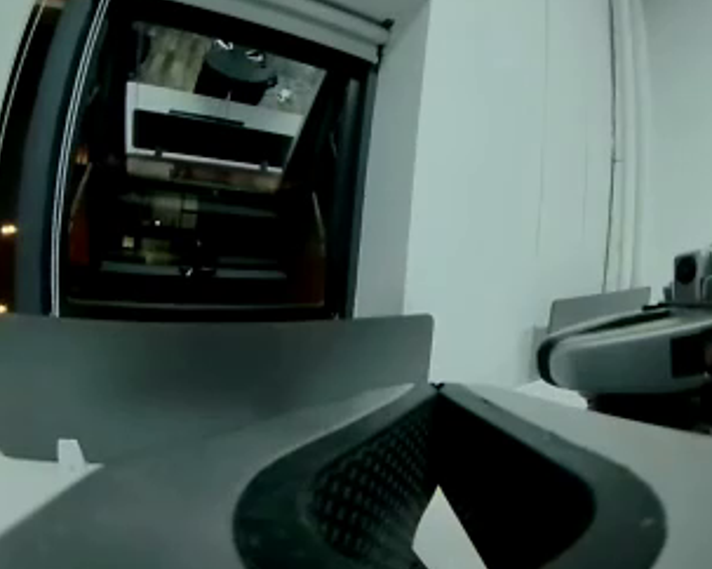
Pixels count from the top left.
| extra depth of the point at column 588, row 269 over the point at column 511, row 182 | 29.4 centimetres |
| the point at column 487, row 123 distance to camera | 84.4 centimetres |
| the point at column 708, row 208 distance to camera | 104.0 centimetres |
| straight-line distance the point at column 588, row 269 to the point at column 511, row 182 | 61.0 centimetres |
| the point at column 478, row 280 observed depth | 91.3 centimetres |
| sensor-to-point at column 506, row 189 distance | 91.7 centimetres |
